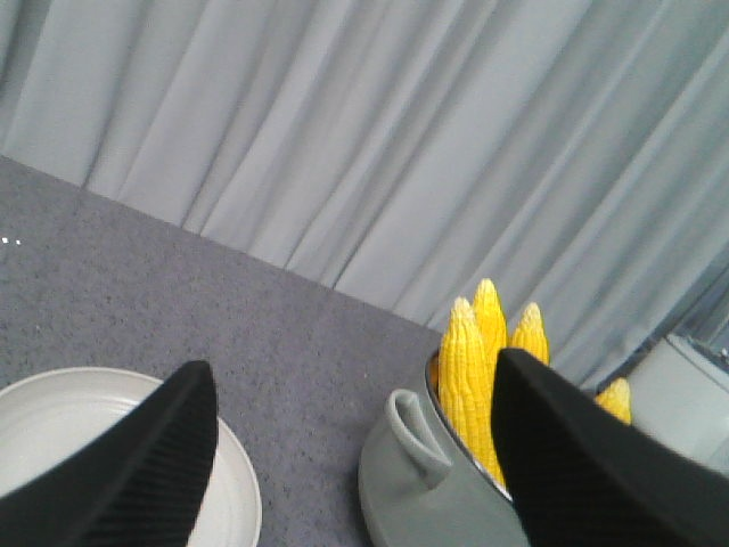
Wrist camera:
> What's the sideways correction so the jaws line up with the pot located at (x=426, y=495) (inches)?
Right: 2.2 in
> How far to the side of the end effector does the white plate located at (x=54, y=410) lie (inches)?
Left: 8.2 in
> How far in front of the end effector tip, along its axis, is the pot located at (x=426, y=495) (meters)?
0.213 m
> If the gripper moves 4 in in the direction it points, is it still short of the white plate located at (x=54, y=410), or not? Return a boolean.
True
